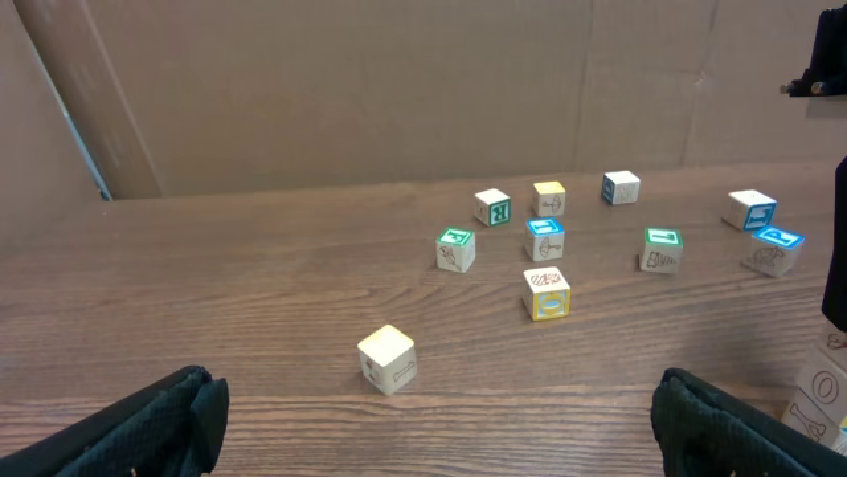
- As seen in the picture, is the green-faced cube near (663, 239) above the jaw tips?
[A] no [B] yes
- [B]
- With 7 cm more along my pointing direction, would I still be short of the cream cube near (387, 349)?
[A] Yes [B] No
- [A]
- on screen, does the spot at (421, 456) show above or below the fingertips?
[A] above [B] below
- [B]
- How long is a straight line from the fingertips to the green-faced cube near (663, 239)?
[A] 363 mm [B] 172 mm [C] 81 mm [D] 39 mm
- [A]
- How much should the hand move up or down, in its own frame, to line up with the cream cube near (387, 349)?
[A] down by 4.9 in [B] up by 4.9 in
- [A]
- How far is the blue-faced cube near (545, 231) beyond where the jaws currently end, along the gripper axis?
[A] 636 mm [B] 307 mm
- [B]
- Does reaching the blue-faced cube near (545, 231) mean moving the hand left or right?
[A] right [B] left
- [A]
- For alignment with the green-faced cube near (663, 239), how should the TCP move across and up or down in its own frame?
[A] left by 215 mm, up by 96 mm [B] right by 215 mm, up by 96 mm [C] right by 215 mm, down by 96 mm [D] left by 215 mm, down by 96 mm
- [C]
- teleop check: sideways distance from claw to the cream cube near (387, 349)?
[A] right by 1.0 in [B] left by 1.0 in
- [B]
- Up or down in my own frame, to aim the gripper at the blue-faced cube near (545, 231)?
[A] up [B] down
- [B]
